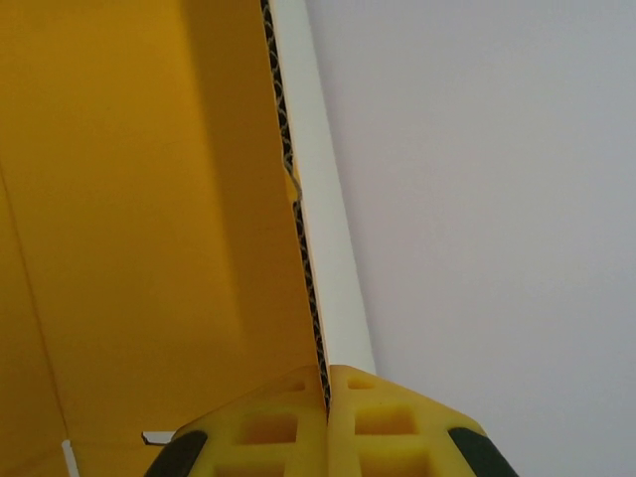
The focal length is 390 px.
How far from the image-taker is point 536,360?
0.46m

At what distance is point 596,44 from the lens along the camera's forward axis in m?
0.39

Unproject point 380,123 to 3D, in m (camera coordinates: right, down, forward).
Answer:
(0.072, -0.137, 0.465)

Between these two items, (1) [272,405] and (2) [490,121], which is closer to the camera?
(1) [272,405]

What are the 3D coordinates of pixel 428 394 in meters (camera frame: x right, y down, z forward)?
(0.146, 0.209, 0.518)

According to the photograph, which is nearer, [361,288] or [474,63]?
[474,63]

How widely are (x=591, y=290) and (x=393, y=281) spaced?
221 mm

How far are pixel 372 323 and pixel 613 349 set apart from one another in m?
0.28

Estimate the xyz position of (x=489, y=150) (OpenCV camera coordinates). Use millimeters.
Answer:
(189, -98, 431)

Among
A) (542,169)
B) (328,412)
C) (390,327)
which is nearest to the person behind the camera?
(328,412)

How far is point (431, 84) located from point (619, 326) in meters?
0.34

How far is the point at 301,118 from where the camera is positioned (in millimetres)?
401

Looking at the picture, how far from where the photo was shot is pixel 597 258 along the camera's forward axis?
41.9 centimetres

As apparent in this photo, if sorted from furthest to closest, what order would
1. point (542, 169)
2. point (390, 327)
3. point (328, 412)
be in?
point (390, 327), point (542, 169), point (328, 412)

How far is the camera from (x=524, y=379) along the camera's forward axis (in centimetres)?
46.7

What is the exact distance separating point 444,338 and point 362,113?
299 mm

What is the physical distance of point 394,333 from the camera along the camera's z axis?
517 mm

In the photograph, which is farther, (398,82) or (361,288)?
(361,288)

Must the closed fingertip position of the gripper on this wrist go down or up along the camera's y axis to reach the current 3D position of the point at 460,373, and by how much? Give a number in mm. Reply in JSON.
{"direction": "down", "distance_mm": 138}

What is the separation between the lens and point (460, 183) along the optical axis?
448 millimetres

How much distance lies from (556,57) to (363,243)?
0.29 meters

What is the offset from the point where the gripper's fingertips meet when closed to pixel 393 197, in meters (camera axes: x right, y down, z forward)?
(0.089, -0.086, 0.386)

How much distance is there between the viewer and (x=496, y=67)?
0.41 metres

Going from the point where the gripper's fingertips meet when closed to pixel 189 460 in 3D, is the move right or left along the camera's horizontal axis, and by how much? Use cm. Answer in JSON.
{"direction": "left", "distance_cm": 2.0}

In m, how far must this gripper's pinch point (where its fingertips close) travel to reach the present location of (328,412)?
0.03

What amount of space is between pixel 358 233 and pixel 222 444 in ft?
1.48

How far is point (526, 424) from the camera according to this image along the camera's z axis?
0.48 meters
